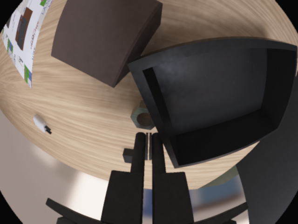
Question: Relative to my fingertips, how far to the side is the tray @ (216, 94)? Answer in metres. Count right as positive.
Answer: 0.067

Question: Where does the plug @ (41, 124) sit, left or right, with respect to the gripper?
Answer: left

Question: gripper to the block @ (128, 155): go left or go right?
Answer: left

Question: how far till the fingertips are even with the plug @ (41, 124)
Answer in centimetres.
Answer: 2.5

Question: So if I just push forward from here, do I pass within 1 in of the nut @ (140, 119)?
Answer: yes

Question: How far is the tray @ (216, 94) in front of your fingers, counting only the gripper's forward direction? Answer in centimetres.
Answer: 0.9

